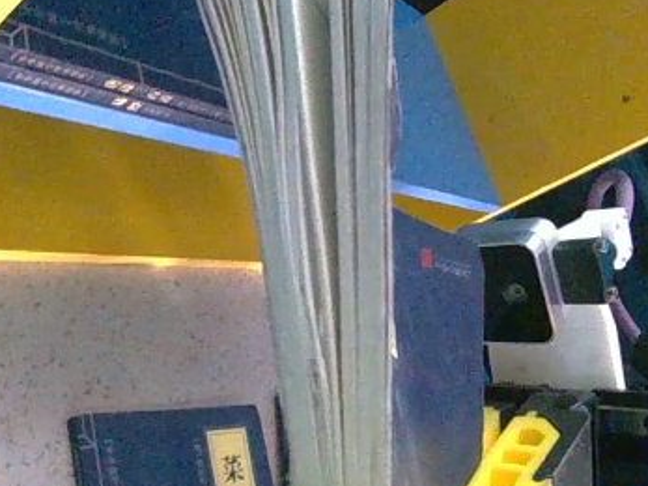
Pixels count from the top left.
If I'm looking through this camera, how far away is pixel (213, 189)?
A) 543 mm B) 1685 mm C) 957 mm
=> A) 543 mm
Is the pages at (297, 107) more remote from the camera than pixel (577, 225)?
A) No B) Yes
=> A) No
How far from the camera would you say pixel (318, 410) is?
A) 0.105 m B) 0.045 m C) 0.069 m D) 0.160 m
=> C) 0.069 m
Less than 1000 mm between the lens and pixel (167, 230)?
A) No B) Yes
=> B) Yes
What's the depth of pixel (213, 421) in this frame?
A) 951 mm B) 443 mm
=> B) 443 mm
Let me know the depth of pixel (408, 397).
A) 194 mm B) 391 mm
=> A) 194 mm
